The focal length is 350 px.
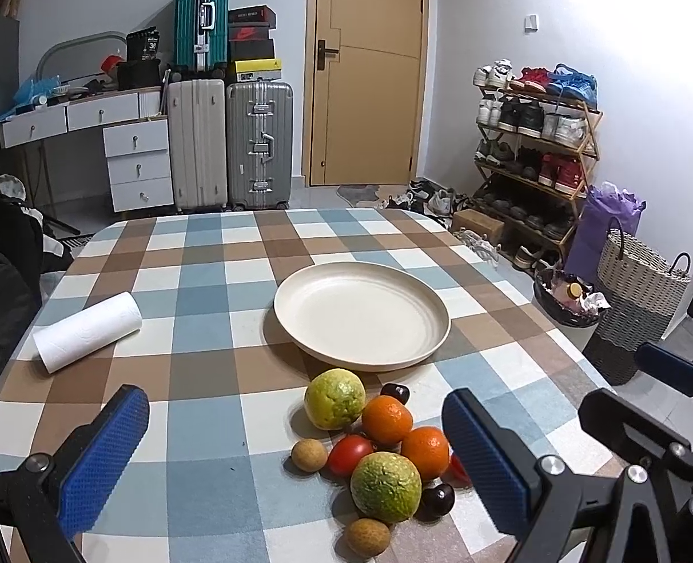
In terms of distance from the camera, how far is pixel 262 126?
1.662m

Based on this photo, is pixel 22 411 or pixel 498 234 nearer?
pixel 22 411

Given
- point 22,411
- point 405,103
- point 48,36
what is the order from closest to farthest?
1. point 22,411
2. point 48,36
3. point 405,103

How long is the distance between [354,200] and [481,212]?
83.5 cm

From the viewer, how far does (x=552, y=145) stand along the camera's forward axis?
141.8cm

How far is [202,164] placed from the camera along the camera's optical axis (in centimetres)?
165.4

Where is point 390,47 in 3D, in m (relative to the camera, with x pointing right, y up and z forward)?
(0.381, 1.693, 2.145)

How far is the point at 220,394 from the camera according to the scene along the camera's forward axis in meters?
0.289

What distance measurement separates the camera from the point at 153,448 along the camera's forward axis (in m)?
0.225

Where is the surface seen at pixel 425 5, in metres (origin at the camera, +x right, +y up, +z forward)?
(0.694, 2.085, 2.024)

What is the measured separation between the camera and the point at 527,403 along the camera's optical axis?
0.316 m

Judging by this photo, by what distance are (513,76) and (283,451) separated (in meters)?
1.954

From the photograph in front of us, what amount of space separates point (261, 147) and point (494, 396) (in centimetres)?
172.4

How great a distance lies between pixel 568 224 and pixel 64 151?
2893 mm

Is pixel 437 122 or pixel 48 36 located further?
pixel 437 122

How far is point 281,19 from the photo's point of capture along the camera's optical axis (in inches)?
70.44

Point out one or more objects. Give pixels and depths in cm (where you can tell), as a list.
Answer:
- white paper roll (86,330): 28.1 cm
- empty cream plate (361,320): 40.4 cm
- tomato (350,454): 23.0 cm
- woven basket (641,299)
- green citrus (385,487): 19.0 cm
- yellow-green citrus (334,398): 25.3 cm

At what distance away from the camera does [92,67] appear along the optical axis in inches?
55.63
